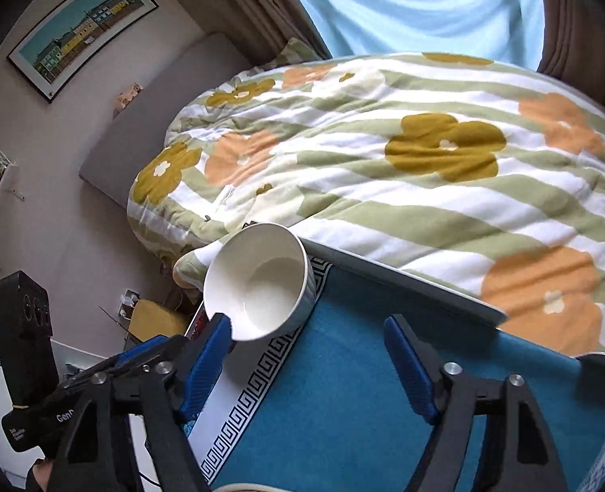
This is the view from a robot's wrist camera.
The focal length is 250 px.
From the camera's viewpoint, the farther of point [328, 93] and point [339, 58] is point [339, 58].
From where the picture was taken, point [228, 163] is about 76.0 centimetres away.
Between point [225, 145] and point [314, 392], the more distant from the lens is point [225, 145].
